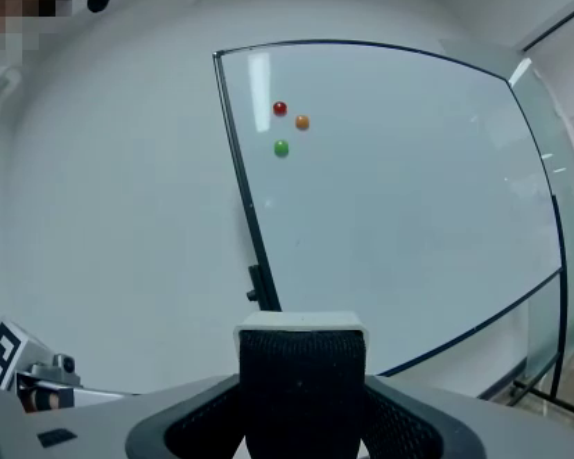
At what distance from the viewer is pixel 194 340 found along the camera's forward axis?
1.257ft

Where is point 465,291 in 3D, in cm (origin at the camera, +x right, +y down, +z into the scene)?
(45.9, 14.3, 41.2)

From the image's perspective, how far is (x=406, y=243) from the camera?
0.424m

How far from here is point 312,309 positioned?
390mm

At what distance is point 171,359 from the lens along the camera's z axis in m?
0.375

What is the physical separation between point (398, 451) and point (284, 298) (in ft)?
1.170

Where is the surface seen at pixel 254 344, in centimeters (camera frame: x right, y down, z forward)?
(-1.5, 5.0, 8.3)

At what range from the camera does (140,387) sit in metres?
0.363

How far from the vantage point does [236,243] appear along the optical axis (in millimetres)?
417

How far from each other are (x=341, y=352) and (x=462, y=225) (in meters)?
0.568

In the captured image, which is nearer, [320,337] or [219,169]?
[320,337]

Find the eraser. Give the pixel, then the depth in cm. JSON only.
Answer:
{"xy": [301, 402], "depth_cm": 7.0}

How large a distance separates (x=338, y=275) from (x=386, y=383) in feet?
1.106

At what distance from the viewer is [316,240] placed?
16.35 inches

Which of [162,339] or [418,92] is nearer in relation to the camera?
[162,339]

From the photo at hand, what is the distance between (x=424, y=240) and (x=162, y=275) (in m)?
0.585

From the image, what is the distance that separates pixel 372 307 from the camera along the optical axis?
396mm
